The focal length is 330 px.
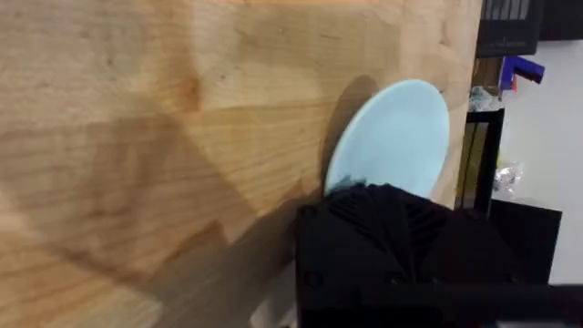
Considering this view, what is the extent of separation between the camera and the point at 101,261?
8.7 cm

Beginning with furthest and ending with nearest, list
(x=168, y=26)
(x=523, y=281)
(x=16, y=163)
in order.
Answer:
1. (x=523, y=281)
2. (x=168, y=26)
3. (x=16, y=163)

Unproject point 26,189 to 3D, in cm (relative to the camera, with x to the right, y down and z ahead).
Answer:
(-5.6, 0.5, 7.1)

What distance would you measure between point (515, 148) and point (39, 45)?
7.972 feet

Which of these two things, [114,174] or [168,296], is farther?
[168,296]

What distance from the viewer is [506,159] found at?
80.77 inches

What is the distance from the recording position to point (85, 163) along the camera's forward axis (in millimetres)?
80

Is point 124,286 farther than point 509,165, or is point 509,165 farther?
point 509,165

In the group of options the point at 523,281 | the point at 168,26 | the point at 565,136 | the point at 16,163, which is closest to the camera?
the point at 16,163

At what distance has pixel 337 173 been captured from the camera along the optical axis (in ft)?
0.614

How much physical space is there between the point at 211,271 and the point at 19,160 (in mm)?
72

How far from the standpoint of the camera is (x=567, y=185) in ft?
6.230

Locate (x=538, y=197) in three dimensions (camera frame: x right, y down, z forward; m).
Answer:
(1.485, 0.177, 1.969)

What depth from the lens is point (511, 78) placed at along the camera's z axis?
1841 millimetres

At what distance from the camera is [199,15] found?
0.101 meters

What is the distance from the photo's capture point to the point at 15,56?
0.216 feet

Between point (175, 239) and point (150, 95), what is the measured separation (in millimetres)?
45

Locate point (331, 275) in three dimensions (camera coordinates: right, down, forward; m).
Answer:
(0.016, 0.042, 0.128)

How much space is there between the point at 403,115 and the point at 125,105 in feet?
0.505

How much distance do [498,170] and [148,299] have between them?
7.703 feet

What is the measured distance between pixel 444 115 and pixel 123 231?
190mm

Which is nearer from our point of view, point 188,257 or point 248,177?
point 188,257

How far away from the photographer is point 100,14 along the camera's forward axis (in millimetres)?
78
